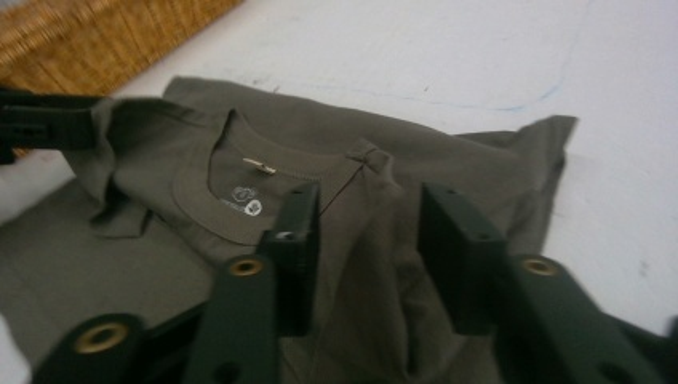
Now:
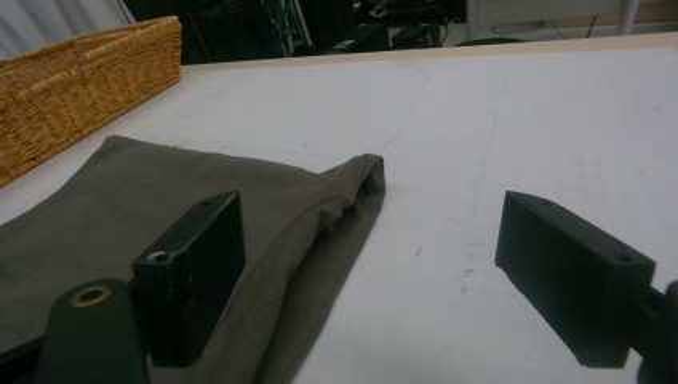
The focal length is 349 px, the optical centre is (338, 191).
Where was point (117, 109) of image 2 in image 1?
[181, 33]
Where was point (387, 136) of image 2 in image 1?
[546, 82]
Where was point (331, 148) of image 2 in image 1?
[464, 94]
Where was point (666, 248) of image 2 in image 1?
out of view
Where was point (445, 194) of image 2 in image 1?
[666, 177]
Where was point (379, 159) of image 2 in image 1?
[570, 124]
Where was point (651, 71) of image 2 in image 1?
out of view
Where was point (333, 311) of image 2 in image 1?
hidden
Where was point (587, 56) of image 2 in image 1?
out of view
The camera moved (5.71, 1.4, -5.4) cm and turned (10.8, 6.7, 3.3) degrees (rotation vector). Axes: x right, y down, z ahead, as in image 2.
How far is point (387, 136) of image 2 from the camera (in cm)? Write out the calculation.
Same point in image 1: (546, 82)
Lens distortion: small
Without the rotation = (546, 82) rotated by (-10.8, -6.7, -3.3) degrees = (483, 146)
Parallax in x = 483 − 387 = 96 px
Pixels from centre = 483 − 338 = 145 px
Depth = (focal length × move right − pixels from centre × move ahead) / parallax = (349 × 5.71 − 145 × (-5.4)) / 96 = (1992.79 − (-783)) / 96 = 2775.79 / 96 = 28.9 cm
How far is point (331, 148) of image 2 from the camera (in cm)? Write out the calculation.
Same point in image 1: (464, 94)
Lens distortion: small
Without the rotation = (464, 94) rotated by (-10.8, -6.7, -3.3) degrees = (413, 159)
Parallax in x = 413 − 331 = 82 px
Pixels from centre = 413 − 338 = 75 px
Depth = (focal length × move right − pixels from centre × move ahead) / parallax = (349 × 5.71 − 75 × (-5.4)) / 82 = (1992.79 − (-405)) / 82 = 2397.79 / 82 = 29.2 cm
